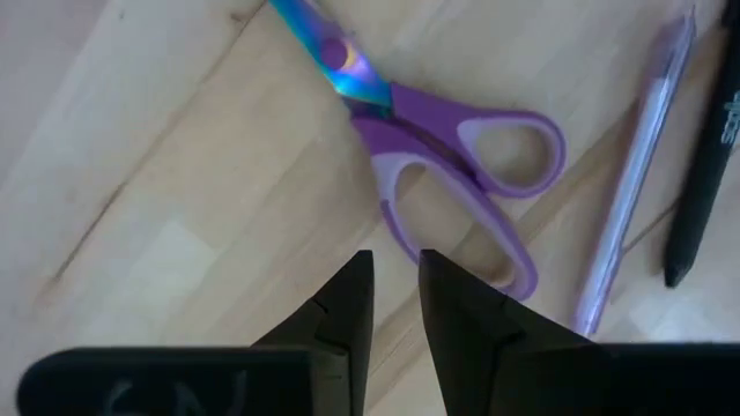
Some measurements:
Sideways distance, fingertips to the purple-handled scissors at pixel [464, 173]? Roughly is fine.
26 mm right
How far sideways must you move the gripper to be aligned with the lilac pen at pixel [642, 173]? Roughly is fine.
94 mm right
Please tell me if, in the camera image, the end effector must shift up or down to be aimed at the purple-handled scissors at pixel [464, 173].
Up
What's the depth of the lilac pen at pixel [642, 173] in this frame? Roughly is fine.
~144 mm
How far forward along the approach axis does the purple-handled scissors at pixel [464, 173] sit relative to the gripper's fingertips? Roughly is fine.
~46 mm
